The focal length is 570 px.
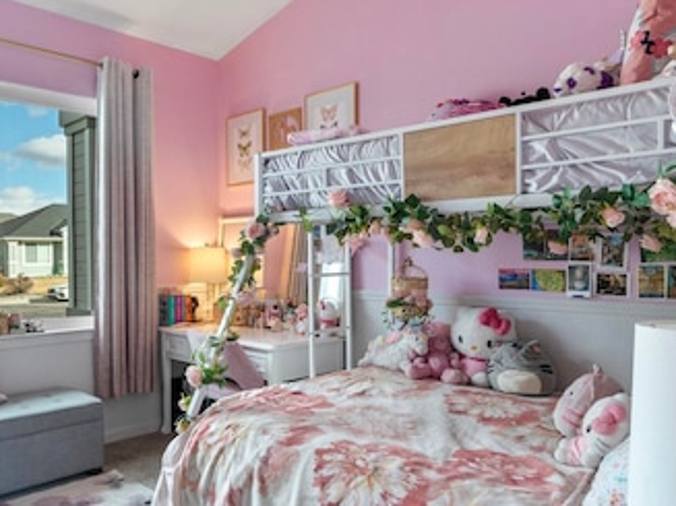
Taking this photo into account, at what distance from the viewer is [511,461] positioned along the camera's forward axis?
1933 mm

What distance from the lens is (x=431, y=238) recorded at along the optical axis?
2.53 m

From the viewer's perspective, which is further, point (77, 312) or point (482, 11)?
point (77, 312)

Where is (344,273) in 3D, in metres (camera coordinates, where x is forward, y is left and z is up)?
(3.48, -0.02, -0.13)

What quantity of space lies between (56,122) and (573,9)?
3.18m

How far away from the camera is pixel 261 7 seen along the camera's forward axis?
4116mm

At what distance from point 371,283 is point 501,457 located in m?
1.88

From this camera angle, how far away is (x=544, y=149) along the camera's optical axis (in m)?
2.13

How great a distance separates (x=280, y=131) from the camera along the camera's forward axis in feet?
13.7

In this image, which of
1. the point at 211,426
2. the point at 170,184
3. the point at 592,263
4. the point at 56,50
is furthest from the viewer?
the point at 170,184

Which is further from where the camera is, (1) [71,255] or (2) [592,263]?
(1) [71,255]

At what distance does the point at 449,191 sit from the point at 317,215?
727 mm

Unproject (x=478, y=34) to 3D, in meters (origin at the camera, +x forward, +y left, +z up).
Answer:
(3.28, -0.75, 1.21)

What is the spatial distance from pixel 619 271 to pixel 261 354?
76.7 inches

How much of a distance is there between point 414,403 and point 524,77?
1791mm

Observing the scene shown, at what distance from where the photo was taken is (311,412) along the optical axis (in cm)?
234

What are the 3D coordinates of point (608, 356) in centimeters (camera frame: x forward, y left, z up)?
(294, -128, -50)

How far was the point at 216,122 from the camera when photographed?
4607 millimetres

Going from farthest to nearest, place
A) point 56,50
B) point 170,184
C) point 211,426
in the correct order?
point 170,184
point 56,50
point 211,426

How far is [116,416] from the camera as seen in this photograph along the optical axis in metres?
3.89

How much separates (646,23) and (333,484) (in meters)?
1.82

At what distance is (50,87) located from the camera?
3574mm

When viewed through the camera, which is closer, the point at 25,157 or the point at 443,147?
the point at 443,147
